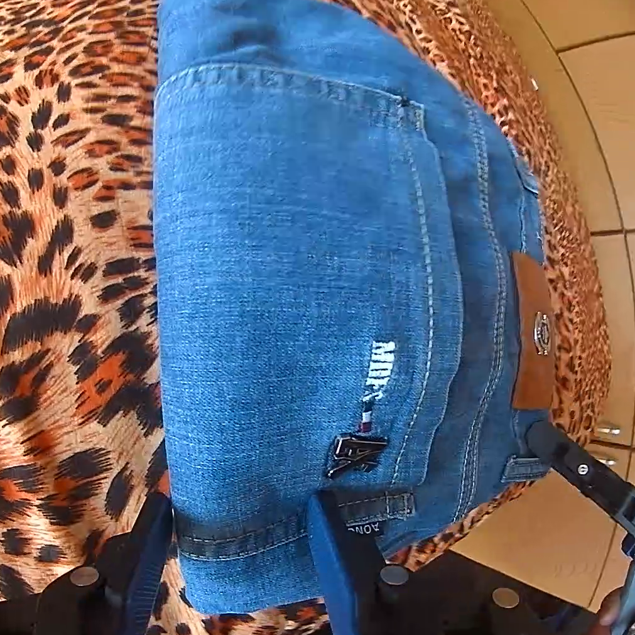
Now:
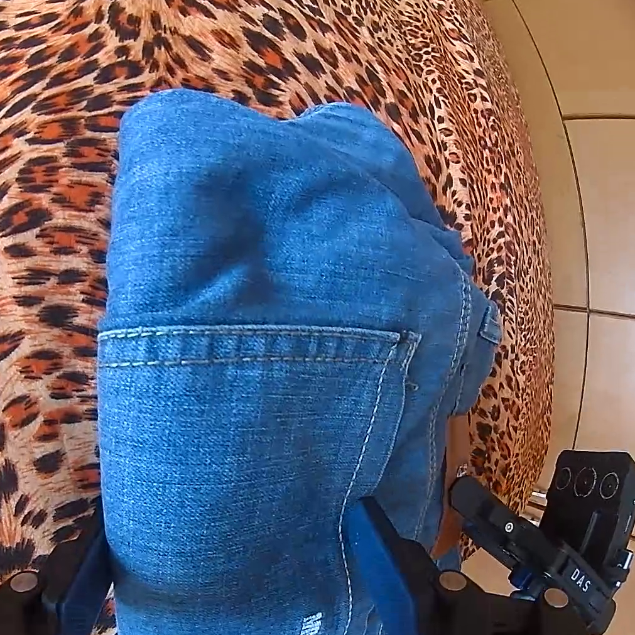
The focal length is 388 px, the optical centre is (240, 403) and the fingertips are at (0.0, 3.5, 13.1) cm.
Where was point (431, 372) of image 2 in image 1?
[457, 154]
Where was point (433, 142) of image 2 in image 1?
[415, 47]
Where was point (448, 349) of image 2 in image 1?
[467, 143]
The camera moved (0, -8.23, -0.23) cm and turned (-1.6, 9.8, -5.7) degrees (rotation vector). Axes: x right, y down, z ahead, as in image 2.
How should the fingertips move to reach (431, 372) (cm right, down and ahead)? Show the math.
Same point in image 1: (457, 154)
Lens distortion: too large to triangulate
Estimated depth ≈ 11.7 cm
Right of the camera ≈ 6.4 cm
Down from the camera ≈ -1.0 cm
From the fingertips = (right, down, depth) - fingertips = (6.4, -1.0, 11.7) - (0.0, 3.5, 13.1) = (6.4, -4.5, -1.4) cm
Between the fingers? no
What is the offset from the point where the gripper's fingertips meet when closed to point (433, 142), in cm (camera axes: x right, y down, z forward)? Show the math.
Same point in image 1: (415, 47)
Lens distortion: too large to triangulate
Estimated depth ≈ 17.4 cm
Right of the camera ≈ 11.7 cm
Down from the camera ≈ -15.8 cm
From the fingertips = (right, down, depth) - fingertips = (11.7, -15.8, 17.4) - (0.0, 3.5, 13.1) = (11.7, -19.3, 4.3) cm
Between the fingers? no
